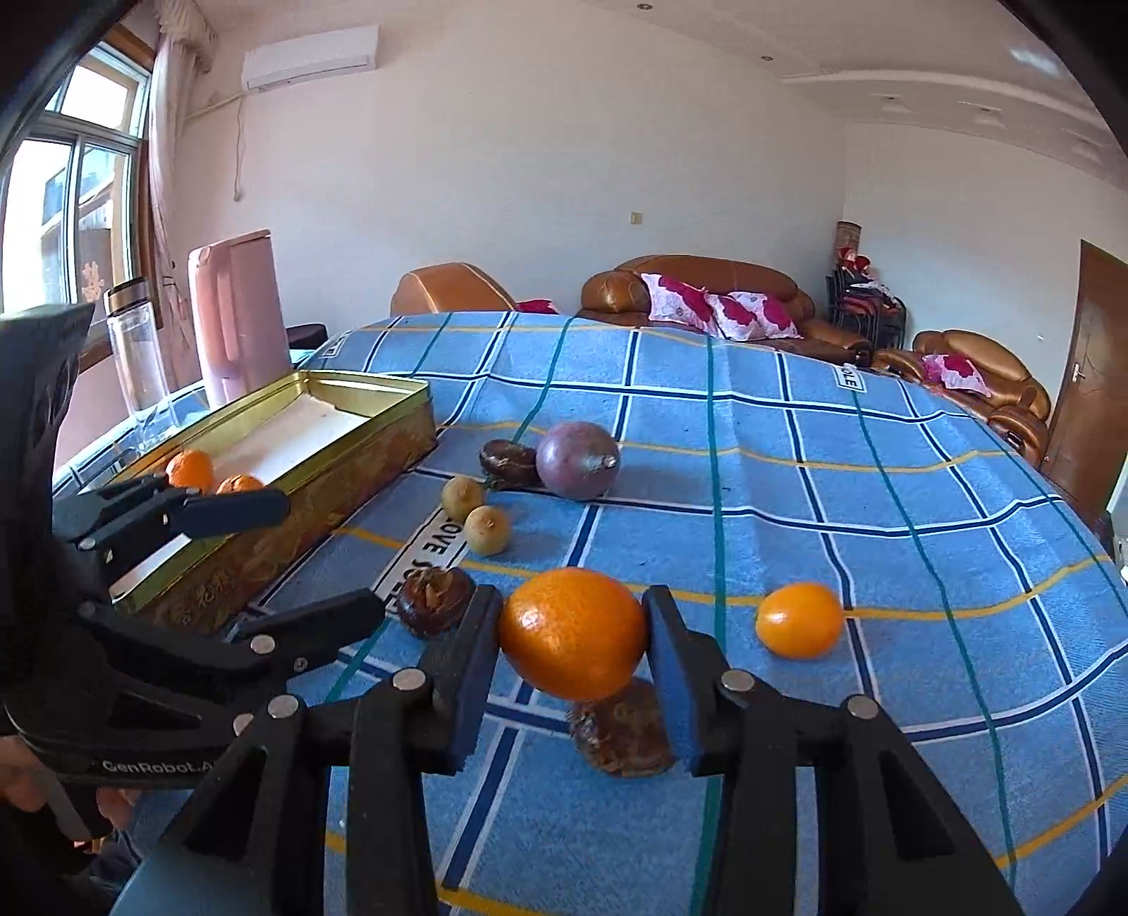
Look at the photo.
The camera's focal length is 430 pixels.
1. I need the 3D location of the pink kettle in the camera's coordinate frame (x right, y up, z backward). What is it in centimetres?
-39.6, 20.9, -37.2
